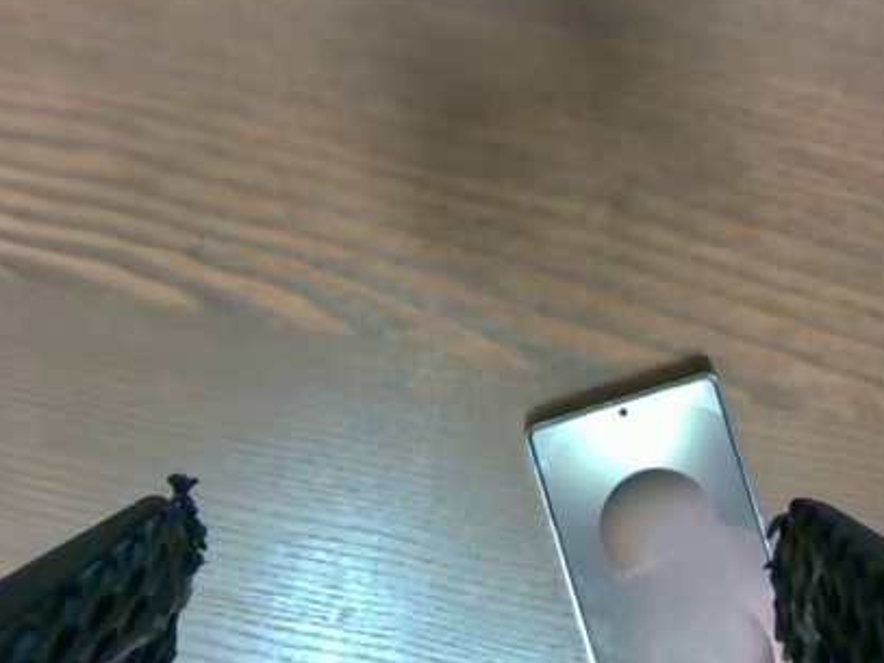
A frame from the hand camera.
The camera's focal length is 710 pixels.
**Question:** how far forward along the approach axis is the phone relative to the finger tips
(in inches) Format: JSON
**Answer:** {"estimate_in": 5.2}

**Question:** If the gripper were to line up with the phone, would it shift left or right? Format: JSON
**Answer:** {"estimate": "right"}

